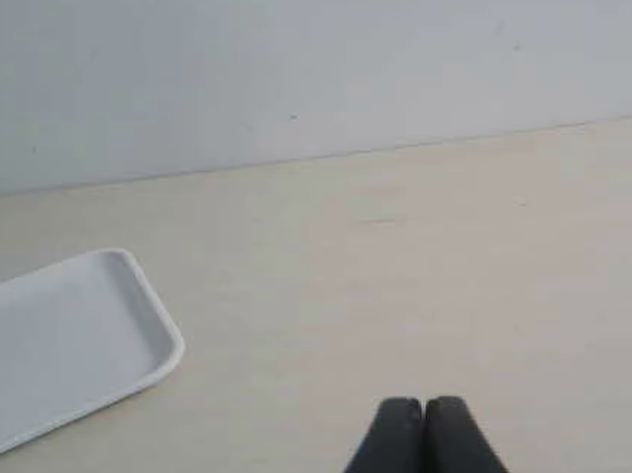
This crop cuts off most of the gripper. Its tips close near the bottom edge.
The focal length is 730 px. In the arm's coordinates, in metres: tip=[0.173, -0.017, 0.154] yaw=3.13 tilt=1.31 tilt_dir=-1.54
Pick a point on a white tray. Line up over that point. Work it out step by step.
White tray: pixel (40, 352)
Where the gripper would land: below the image
Gap right in the image ≈ -0.269 m
Gap up in the image ≈ 0.271 m
Image right, in the arm's axes = (cos(yaw), sin(yaw)) = (cos(3.13), sin(3.13)) = (-1.000, 0.012)
Image up, in the arm's axes = (-sin(yaw), cos(yaw)) = (-0.012, -1.000)
Move = gap right * image right + gap up * image up = -0.269 * (-1.000, 0.012) + 0.271 * (-0.012, -1.000) = (0.266, -0.274) m
Goal = tip + move = (0.173, -0.017) + (0.266, -0.274) = (0.439, -0.291) m
Length of the move = sqrt(0.266^2 + (-0.274)^2) = 0.382 m
Lined up to begin with (within 0.02 m)? 0.382 >= 0.02, so no
